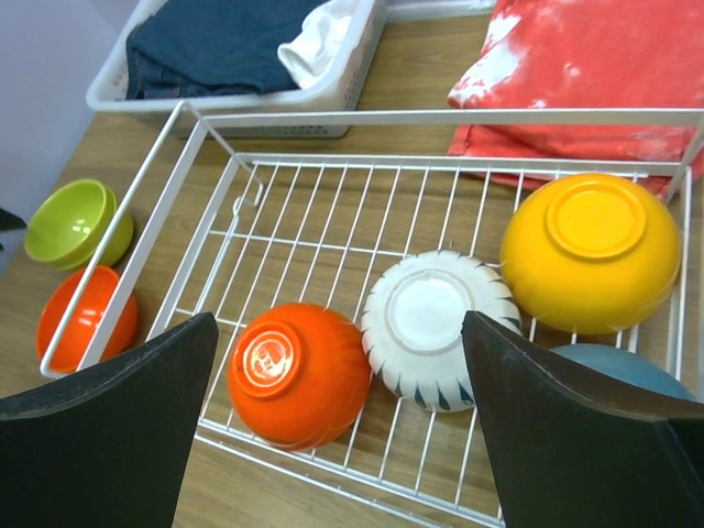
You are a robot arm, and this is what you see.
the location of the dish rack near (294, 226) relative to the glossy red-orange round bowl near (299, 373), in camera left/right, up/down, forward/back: 2.9 centimeters to the left, 11.2 centimeters up and 18.1 centimeters forward
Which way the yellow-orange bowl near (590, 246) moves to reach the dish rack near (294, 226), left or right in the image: left.
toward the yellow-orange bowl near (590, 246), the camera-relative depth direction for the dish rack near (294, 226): closer
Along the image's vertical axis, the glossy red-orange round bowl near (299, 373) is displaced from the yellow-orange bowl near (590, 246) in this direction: down.
